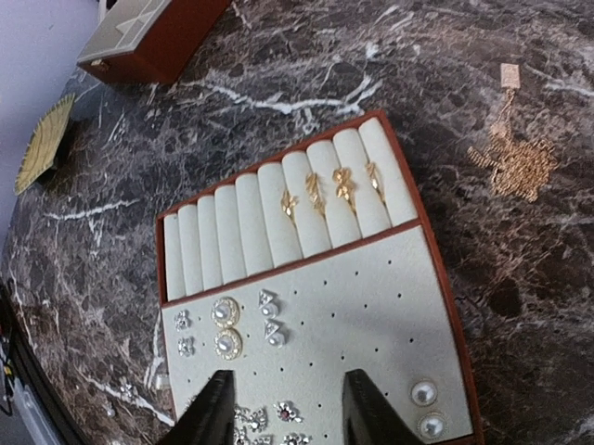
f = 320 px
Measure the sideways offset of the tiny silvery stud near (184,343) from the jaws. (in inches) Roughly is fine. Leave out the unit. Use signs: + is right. -2
